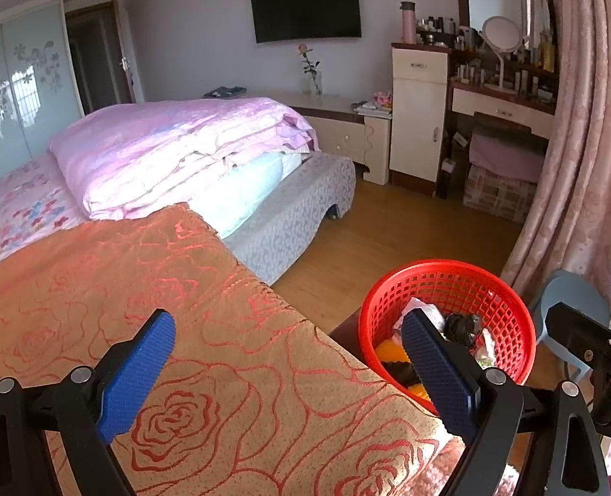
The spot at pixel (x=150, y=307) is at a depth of 26 centimeters.
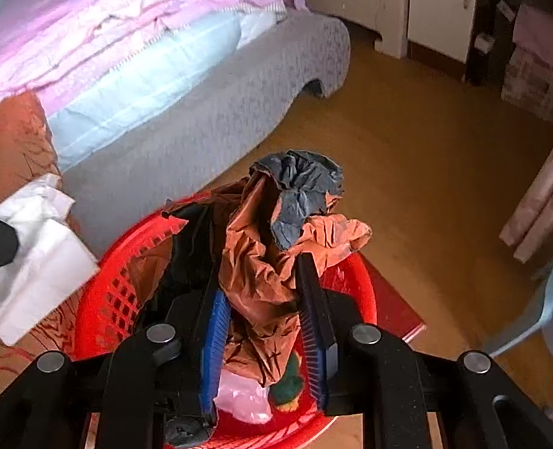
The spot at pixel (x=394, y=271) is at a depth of 81 centimeters.
